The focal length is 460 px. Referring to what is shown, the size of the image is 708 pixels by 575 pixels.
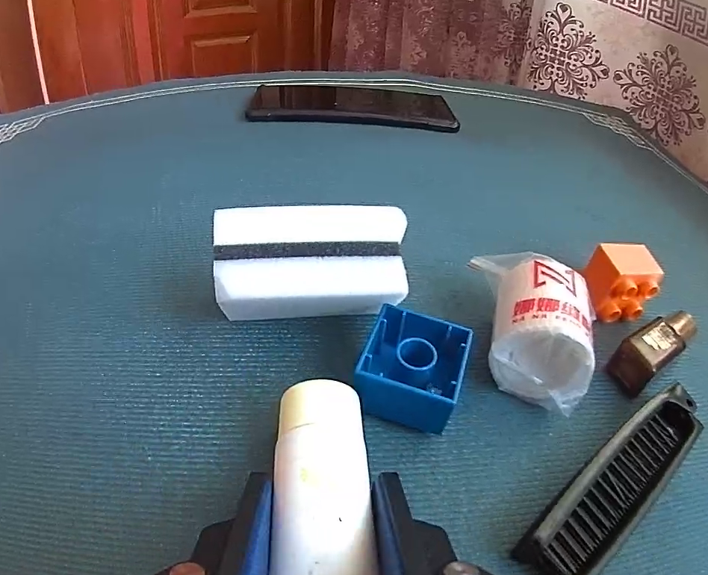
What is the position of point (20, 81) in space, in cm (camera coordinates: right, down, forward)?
(-81.5, -57.8, 85.5)

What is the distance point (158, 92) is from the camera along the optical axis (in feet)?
1.31

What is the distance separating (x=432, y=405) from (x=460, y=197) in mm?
165

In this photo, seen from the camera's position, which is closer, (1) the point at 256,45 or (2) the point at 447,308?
(2) the point at 447,308

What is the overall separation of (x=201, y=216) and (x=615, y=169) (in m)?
0.33

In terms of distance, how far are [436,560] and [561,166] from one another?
0.32 metres

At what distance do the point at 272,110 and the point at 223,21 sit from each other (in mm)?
940

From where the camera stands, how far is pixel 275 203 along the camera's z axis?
0.792 feet

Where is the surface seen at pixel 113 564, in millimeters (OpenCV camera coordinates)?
(-69, 76, 99)

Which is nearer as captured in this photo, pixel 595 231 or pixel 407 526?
pixel 407 526

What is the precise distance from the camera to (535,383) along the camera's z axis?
14.4cm

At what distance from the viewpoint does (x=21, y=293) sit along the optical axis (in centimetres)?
18.1

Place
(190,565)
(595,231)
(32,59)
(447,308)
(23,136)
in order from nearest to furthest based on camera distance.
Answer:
(190,565) → (447,308) → (595,231) → (23,136) → (32,59)

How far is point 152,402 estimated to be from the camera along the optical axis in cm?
14.3

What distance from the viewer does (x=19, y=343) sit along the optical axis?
0.516 ft

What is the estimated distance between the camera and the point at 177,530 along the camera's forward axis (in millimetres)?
110

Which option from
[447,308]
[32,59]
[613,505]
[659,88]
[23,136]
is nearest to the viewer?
[613,505]

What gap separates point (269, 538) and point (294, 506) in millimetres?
11

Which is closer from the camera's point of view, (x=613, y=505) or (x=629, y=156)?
(x=613, y=505)

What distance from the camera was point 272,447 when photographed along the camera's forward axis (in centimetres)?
13.4

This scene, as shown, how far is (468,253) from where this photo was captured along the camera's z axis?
0.721ft

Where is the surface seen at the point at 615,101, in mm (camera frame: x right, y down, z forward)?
(346, -262, 505)

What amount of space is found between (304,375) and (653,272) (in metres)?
0.16
